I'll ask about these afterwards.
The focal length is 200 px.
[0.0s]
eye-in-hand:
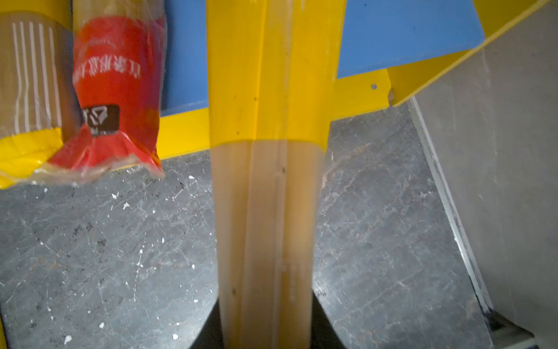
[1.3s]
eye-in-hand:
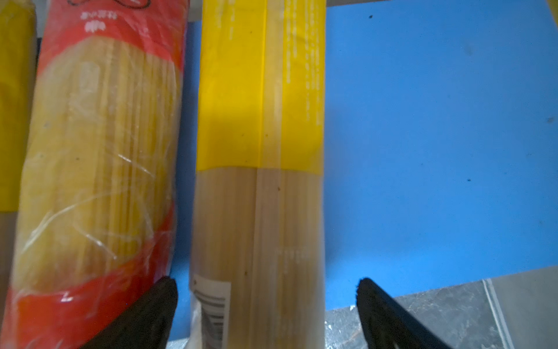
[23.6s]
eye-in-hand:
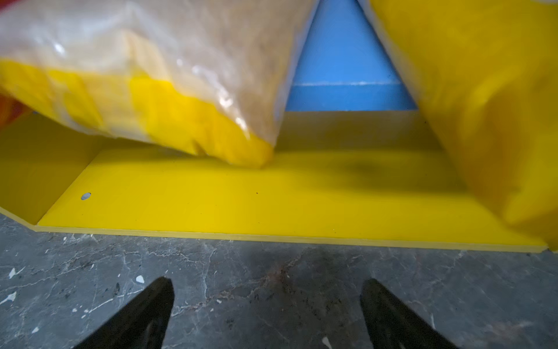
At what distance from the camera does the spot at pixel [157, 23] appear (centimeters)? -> The spot at pixel [157, 23] appears at a camera distance of 3.9 centimetres.
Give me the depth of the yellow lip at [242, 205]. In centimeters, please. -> The estimated depth of the yellow lip at [242, 205] from the camera is 20.5 centimetres.
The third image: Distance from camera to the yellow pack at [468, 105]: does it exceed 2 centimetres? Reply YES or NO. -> YES
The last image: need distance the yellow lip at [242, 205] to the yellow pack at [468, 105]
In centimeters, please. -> The 3D distance between the yellow lip at [242, 205] and the yellow pack at [468, 105] comes to 18.2 centimetres.
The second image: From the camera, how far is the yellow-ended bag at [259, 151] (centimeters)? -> The z-distance from the camera to the yellow-ended bag at [259, 151] is 10.4 centimetres.
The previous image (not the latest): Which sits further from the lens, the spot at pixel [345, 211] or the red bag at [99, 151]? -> Depth comparison of the red bag at [99, 151] and the spot at pixel [345, 211]: the farther is the spot at pixel [345, 211].
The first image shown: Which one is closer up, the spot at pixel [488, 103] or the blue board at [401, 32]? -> Comparing the spot at pixel [488, 103] and the blue board at [401, 32], the smaller distance from the camera belongs to the blue board at [401, 32].
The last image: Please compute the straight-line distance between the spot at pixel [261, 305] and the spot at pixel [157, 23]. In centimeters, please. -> From the spot at pixel [261, 305] to the spot at pixel [157, 23] it is 17.3 centimetres.
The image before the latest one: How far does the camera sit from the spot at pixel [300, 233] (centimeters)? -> The image puts the spot at pixel [300, 233] at a depth of 10.1 centimetres.
